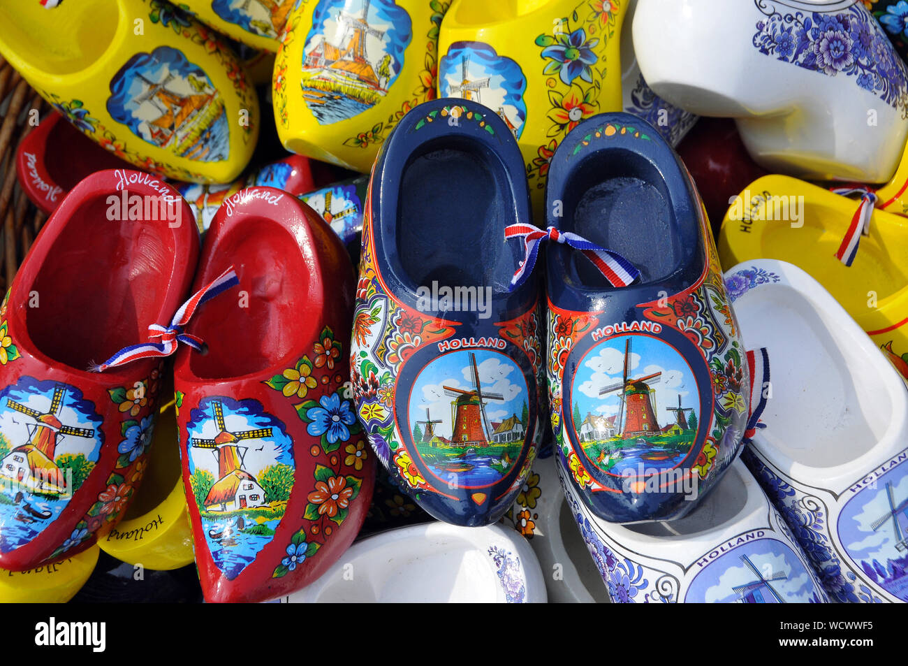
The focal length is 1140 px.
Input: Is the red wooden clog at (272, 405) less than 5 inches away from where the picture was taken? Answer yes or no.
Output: No
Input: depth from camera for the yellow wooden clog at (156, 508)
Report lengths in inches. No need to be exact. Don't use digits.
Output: Fourteen inches
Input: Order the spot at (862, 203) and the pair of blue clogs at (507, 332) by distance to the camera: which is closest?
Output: The pair of blue clogs at (507, 332)
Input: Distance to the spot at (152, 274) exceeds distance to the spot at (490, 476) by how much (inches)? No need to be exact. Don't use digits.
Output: Two inches
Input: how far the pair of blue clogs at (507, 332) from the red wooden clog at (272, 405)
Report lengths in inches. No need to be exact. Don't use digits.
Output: Three inches
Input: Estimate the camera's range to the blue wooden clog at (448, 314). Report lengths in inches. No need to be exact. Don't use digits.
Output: Twelve inches
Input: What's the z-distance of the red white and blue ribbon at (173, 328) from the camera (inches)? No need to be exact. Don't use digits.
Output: Thirteen inches
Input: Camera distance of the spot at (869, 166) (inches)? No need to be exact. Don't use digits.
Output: Fourteen inches
